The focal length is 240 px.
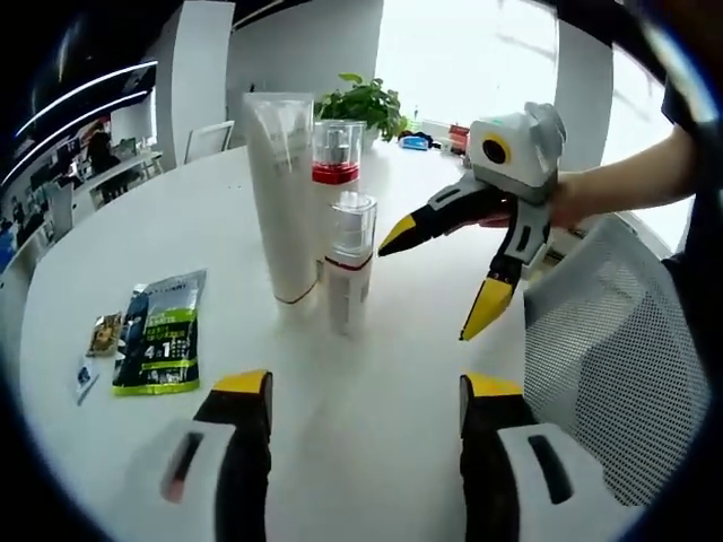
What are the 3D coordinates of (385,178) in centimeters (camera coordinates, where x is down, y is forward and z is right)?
(-23.5, 58.3, 5.0)

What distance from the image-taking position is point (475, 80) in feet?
5.037

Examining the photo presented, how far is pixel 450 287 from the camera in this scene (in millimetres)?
275

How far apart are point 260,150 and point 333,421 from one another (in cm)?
18.2

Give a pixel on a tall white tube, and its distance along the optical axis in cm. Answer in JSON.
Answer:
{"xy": [282, 192], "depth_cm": 13.4}

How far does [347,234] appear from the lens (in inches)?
5.69

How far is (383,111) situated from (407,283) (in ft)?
2.647

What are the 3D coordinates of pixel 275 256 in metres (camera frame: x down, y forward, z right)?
(-0.010, 0.163, -0.066)

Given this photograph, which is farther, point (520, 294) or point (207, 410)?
point (520, 294)

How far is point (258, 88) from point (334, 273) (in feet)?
11.428

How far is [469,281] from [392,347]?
0.480ft

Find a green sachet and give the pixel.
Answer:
[164,333]

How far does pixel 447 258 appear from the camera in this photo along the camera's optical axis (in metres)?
0.323

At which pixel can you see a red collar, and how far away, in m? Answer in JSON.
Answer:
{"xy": [336, 169], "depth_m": 0.170}

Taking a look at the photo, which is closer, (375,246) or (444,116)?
(375,246)

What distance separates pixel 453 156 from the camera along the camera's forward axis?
109.9cm

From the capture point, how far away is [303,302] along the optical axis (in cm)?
19.9

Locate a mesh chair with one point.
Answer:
[634,373]

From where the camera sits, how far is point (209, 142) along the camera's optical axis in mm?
899

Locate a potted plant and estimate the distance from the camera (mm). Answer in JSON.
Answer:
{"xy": [362, 104], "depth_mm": 756}

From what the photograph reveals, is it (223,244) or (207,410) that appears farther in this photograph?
(223,244)

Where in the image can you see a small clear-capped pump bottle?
(350,267)

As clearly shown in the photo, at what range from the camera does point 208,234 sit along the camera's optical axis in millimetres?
317
